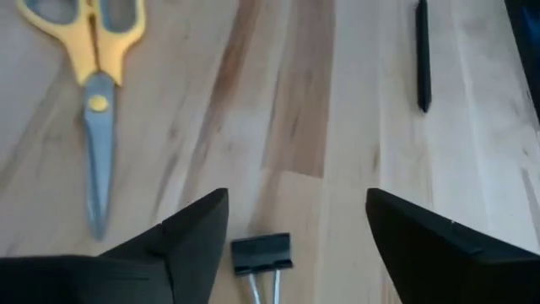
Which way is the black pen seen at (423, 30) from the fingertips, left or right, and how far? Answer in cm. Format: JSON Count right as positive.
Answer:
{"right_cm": 13.2}
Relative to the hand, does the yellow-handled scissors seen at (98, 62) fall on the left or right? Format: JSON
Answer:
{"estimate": "left"}
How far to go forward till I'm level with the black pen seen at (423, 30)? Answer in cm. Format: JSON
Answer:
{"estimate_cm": 19.3}
